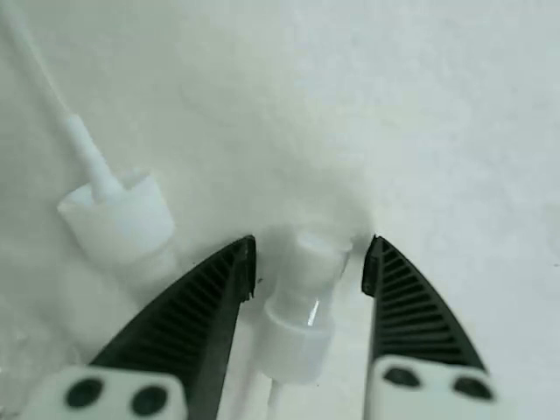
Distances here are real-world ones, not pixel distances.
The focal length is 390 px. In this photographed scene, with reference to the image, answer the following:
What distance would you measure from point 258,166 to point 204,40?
0.137ft

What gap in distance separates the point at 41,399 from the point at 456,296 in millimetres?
141

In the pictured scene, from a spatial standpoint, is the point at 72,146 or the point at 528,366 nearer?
the point at 72,146

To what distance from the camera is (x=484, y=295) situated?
159mm

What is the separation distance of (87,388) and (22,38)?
3.87 inches

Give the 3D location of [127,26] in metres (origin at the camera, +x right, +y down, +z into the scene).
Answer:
(-0.047, -0.053, 0.115)

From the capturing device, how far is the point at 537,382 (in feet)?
0.58

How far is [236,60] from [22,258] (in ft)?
0.32

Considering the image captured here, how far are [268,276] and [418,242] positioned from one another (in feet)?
0.19

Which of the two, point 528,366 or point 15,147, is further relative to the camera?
point 528,366

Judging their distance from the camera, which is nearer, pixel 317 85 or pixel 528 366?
pixel 317 85

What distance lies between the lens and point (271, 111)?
5.03 inches

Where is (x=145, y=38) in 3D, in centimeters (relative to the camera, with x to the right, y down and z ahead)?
(-4.2, -5.0, 11.7)

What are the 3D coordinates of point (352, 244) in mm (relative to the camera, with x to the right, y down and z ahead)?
(23, 13, 144)

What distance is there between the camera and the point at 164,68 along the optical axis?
0.12 m

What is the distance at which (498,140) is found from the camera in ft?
0.46

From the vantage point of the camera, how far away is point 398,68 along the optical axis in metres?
0.13

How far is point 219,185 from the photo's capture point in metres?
0.13

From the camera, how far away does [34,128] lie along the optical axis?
0.397 feet

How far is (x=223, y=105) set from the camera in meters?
0.12
